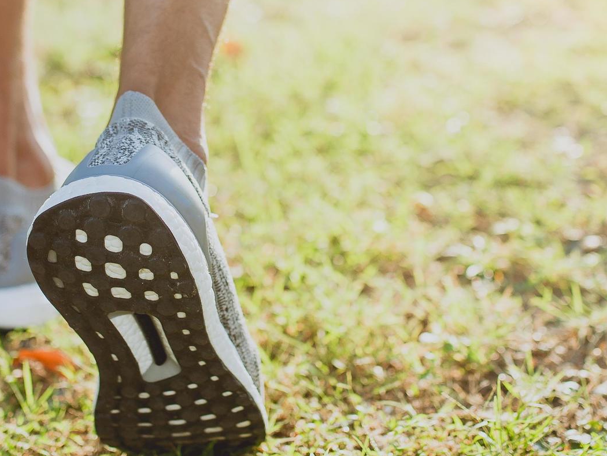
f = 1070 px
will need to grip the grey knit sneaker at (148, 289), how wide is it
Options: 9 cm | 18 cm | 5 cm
9 cm

